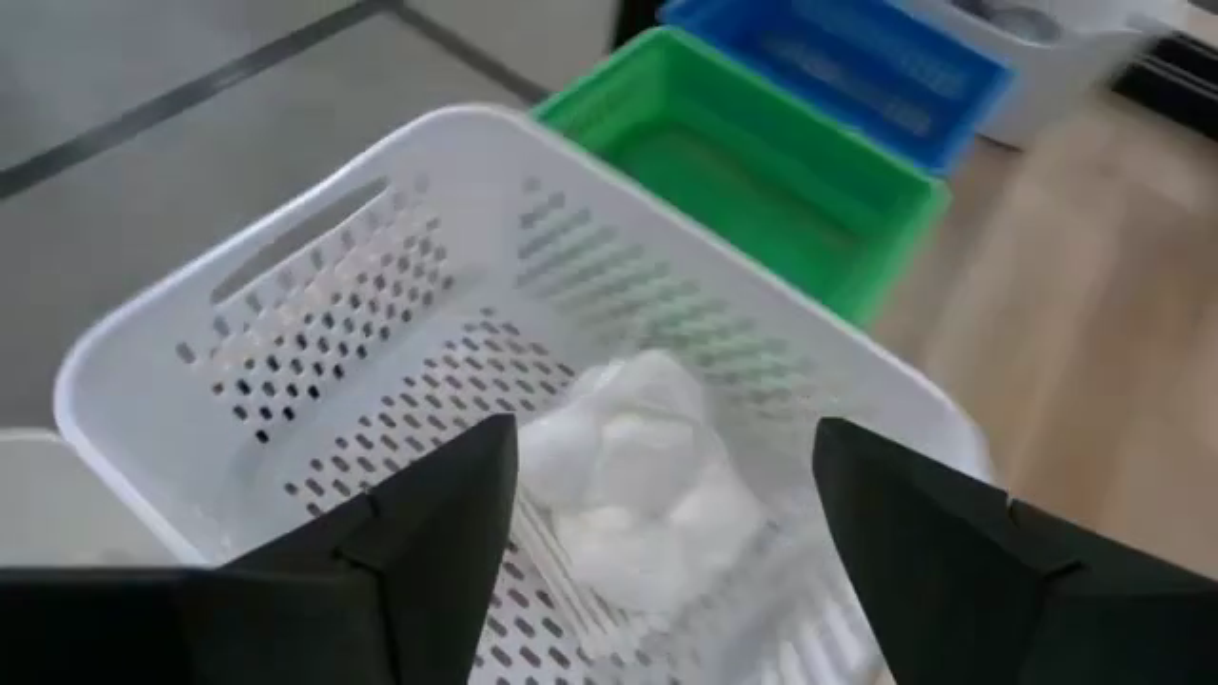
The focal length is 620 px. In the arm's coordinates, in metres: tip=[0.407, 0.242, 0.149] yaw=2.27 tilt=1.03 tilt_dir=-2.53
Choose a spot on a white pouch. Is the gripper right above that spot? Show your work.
White pouch: pixel (638, 474)
Going straight down, the gripper lands at: (617, 580)
Gap right in the picture ≈ 0.004 m
Gap up in the picture ≈ 0.025 m
Picture right, in the arm's axes = (cos(yaw), sin(yaw)) = (cos(2.27), sin(2.27)) = (-0.644, 0.765)
Picture up, in the arm's axes = (-sin(yaw), cos(yaw)) = (-0.765, -0.644)
Move = gap right × picture right + gap up × picture up = 0.004 × (-0.644, 0.765) + 0.025 × (-0.765, -0.644) = (-0.022, -0.013) m
Target = tip + move = (0.407, 0.242) + (-0.022, -0.013) = (0.385, 0.229) m
Distance to move = √((-0.022)² + (-0.013)²) = 0.026 m
Lined up (within 0.02 m)? 0.026 ≥ 0.02, so no
